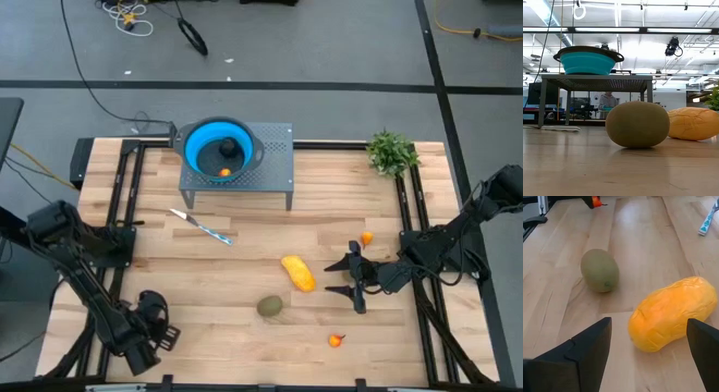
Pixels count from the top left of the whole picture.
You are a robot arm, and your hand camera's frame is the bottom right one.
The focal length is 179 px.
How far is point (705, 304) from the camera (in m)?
0.18
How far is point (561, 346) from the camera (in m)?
0.07
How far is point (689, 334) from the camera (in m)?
0.10
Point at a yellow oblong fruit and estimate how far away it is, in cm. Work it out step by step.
Pixel: (673, 320)
Edges: (660, 289), (685, 336)
Span in the image = sqrt((685 - 660)**2 + (336 - 289)**2) = 53 px
Physical span ~ 5.3 cm
Distance from the camera = focal length * physical span / span in the image = 179 * 5.3 / 53 = 17.9 cm
